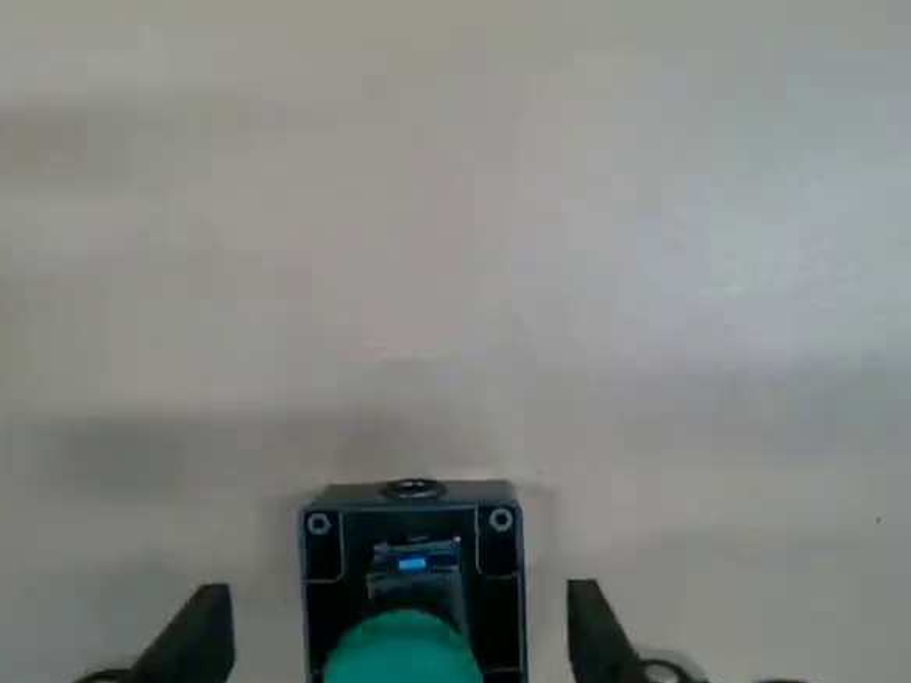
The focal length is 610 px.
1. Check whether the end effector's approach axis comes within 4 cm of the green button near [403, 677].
Yes
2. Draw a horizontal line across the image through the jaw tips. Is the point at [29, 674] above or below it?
In the image, the point at [29, 674] is below the jaw tips.
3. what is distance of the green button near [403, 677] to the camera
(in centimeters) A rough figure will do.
Estimated at 16 cm.
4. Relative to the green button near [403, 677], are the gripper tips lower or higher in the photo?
In the photo, the gripper tips appear higher than the green button near [403, 677].
